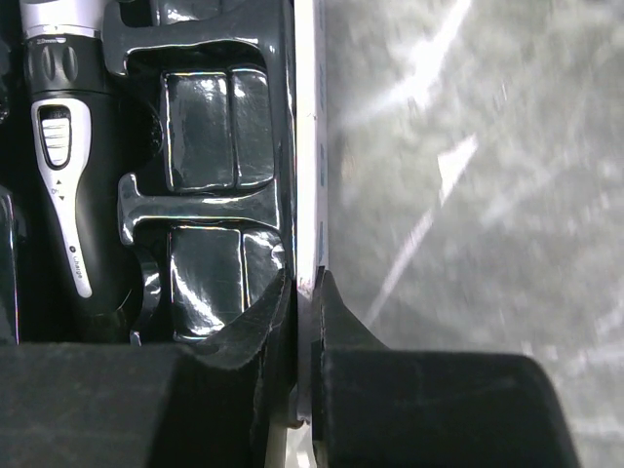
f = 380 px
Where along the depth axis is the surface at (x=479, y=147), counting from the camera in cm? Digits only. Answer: 17.0
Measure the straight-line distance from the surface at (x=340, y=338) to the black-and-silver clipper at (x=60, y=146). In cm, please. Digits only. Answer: 12.3
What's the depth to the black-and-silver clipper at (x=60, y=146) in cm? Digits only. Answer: 13.6
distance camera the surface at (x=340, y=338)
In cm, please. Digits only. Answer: 8.2
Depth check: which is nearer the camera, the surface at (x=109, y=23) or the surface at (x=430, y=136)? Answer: surface at (x=109, y=23)
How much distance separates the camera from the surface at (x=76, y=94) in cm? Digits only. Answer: 13.5
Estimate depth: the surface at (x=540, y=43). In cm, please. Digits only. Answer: 16.3
